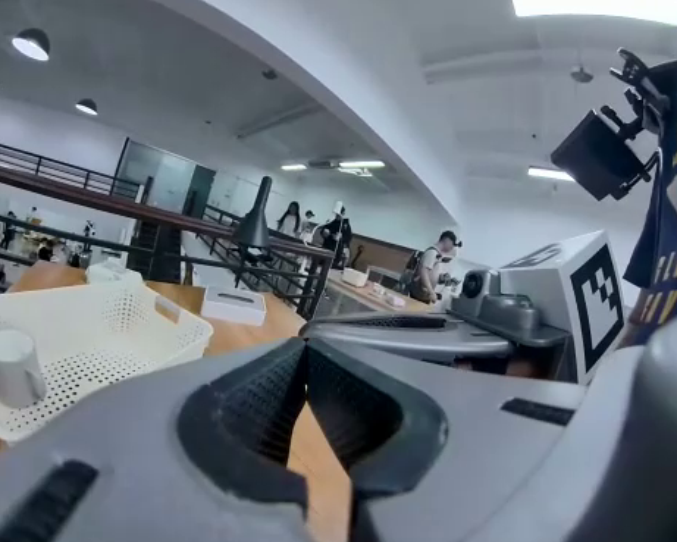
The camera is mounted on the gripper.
[request] In this image, which is closer: the basket at (149, 313) or the point at (322, 178)? Tell me briefly.
[reply] The basket at (149, 313), I think.
[request] Which is closer: the point at (389, 182), the point at (482, 115)? Tell me briefly.
[reply] the point at (482, 115)
[request] The point at (174, 105) — depth? Answer in a sentence.
[reply] I'd say 3.32 m.
[request] Is the distance from the camera to the point at (372, 269) greater than the distance to the point at (218, 362)?
[reply] Yes
[request] Depth estimate for the point at (141, 318), please. Answer in a sentence.
[reply] It's roughly 0.36 m from the lens.
